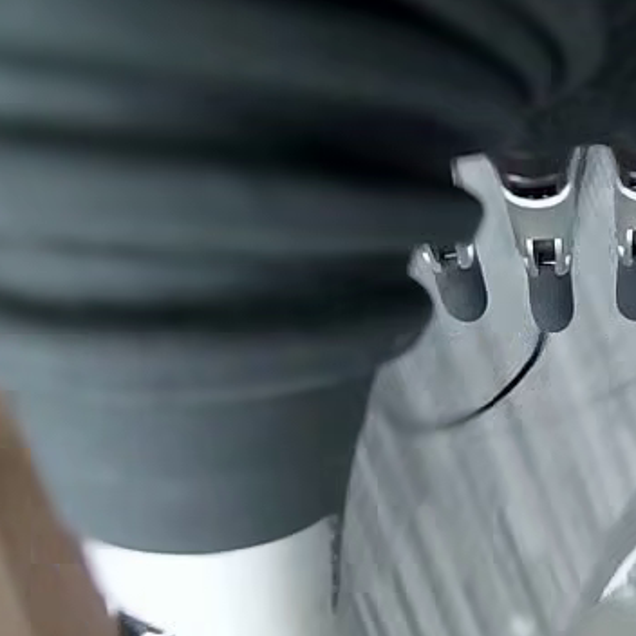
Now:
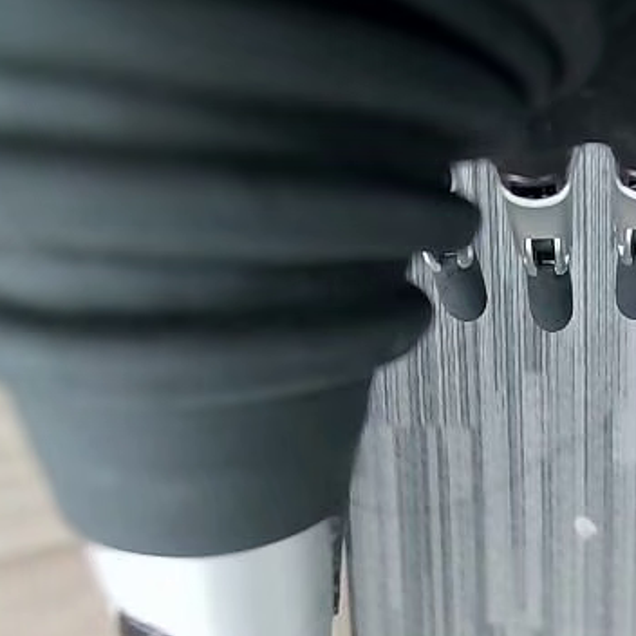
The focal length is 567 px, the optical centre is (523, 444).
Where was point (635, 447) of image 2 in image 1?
[533, 530]
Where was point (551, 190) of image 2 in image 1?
on the gripper
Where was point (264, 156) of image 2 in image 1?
on the gripper
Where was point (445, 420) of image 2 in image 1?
[366, 569]
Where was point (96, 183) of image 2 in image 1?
on the gripper
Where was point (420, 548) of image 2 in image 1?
out of view
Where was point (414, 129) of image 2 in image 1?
on the gripper
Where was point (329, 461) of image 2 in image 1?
on the gripper
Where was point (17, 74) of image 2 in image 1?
on the gripper
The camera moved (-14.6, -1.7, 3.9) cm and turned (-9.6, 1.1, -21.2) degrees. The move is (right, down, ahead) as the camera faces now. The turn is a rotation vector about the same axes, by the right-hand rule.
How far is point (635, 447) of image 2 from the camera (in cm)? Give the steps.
In image 1: (533, 530)
Lens distortion: small
Without the rotation = (533, 530) rotated by (9.6, -1.1, 21.2) degrees = (508, 432)
Parallax in x = 508 - 635 = -127 px
Pixels from centre = 508 - 523 = -15 px
Depth = (focal length × move right - pixels from centre × move ahead) / parallax = (567 × (-14.6) - (-15) × 3.9) / (-127) = (-8278.2 - (-58.5)) / (-127) = -8219.7 / (-127) = 64.7 cm
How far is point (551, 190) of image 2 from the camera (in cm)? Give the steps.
In image 1: it moves with the camera, so can't triangulate
Estimated depth ≈ 13.1 cm
